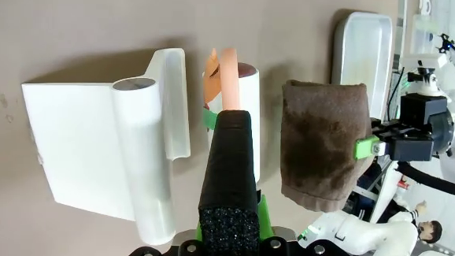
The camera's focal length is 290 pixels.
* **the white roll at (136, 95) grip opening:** 2.4 cm
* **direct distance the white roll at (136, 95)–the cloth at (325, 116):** 24.2 cm
